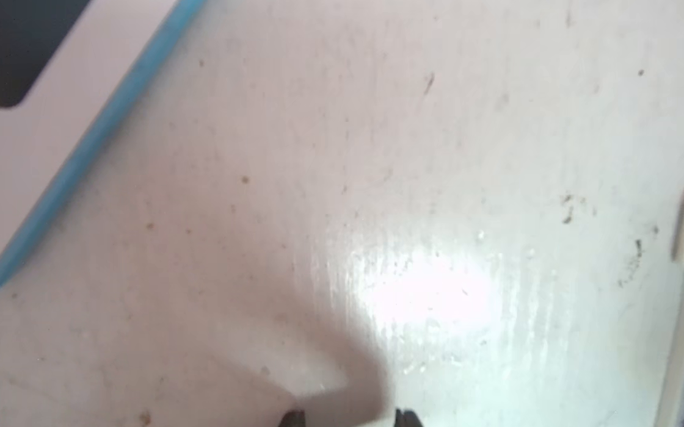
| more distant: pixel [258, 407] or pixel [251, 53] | Pixel [258, 407]. |
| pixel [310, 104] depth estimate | 7.6 cm. |
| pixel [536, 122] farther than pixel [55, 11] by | 2.7 cm. |
